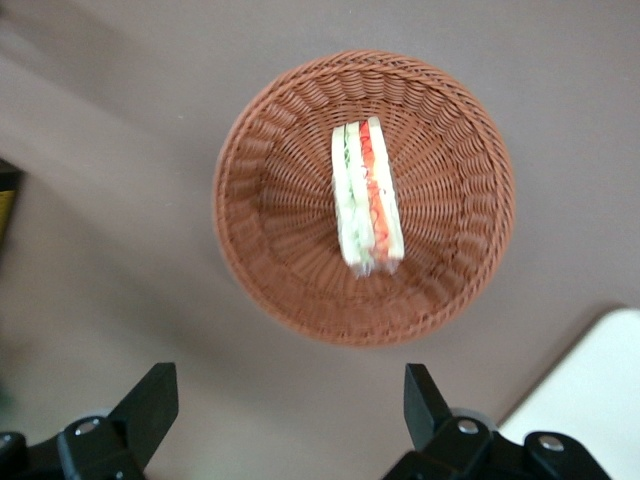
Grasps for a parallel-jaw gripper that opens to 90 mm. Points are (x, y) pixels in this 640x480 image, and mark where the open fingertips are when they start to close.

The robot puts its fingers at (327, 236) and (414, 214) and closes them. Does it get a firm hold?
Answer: Yes

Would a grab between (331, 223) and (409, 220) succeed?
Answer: Yes

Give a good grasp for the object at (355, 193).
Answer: [[324, 216], [411, 197]]

